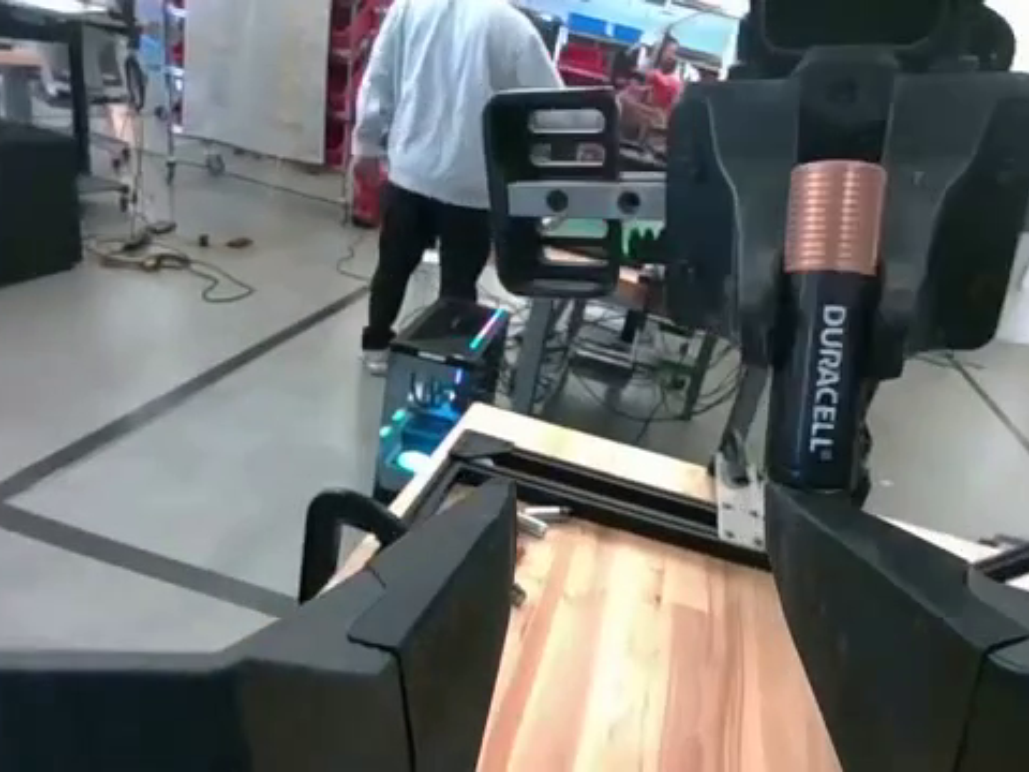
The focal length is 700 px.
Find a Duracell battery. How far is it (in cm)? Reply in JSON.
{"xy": [834, 185], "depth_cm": 11.4}
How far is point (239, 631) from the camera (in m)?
1.547
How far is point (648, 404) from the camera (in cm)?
285.6
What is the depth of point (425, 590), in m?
0.068
